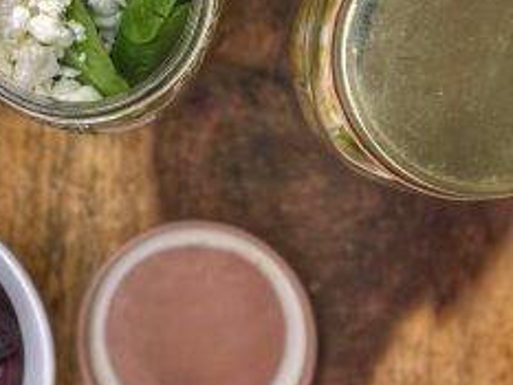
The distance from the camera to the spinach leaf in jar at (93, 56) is 648 mm.
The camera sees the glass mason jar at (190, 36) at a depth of 643 mm.
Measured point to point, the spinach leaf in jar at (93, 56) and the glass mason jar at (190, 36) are 31 mm apart.
